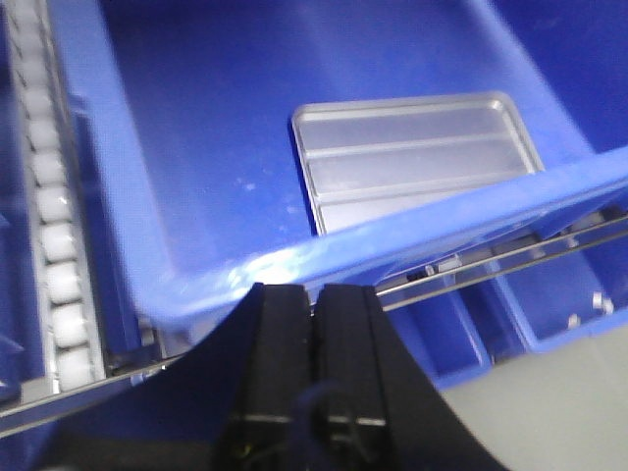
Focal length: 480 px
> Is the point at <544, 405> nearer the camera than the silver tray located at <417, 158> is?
nope
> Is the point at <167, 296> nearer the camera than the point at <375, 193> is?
yep
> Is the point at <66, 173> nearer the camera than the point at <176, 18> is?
yep
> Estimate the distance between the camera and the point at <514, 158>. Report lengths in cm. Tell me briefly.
Looks like 44.9 centimetres.
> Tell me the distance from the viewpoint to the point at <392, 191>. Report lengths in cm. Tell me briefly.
About 41.4 centimetres.
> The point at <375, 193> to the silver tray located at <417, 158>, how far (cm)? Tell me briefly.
Roughly 5.7 centimetres in a straight line.
